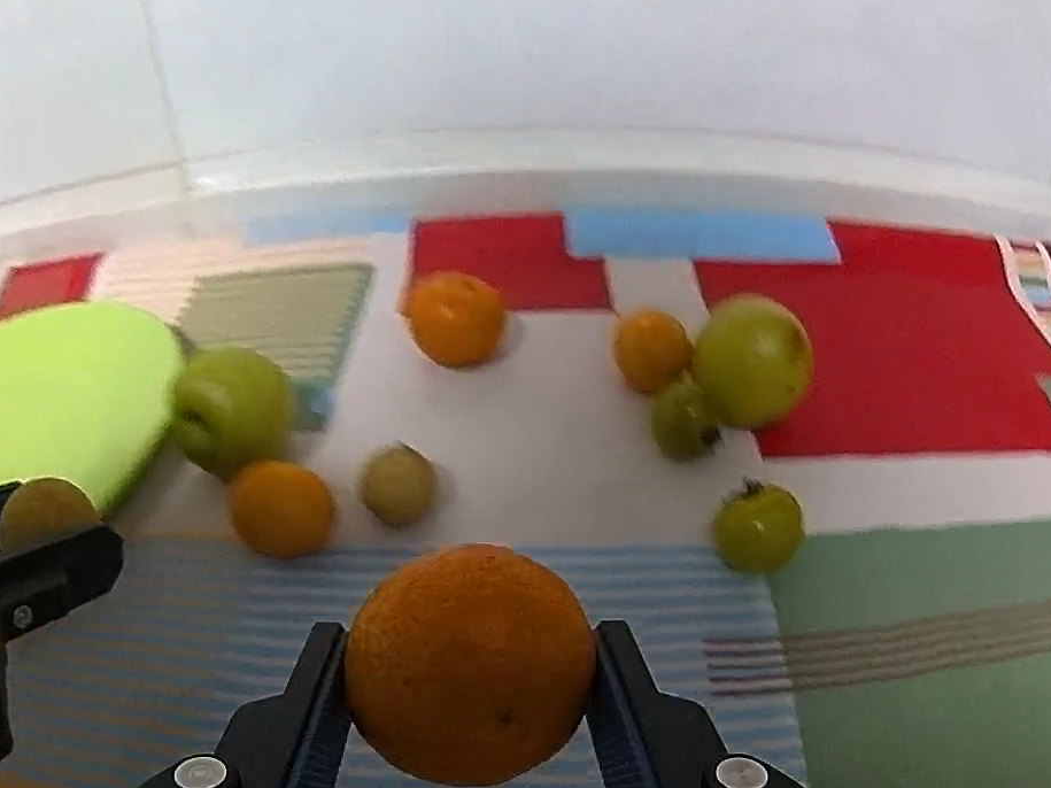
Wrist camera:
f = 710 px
What gripper opening do I need for the orange at pixel <468, 656>? Spell it out.
=> Thirty-eight millimetres
From the camera, how far is the orange at pixel <468, 656>? Spell it out.
=> Ninety-seven millimetres
how far away is the orange at pixel <468, 656> from the green apple at pixel <231, 398>
Spell it out.
=> One hundred seventy millimetres
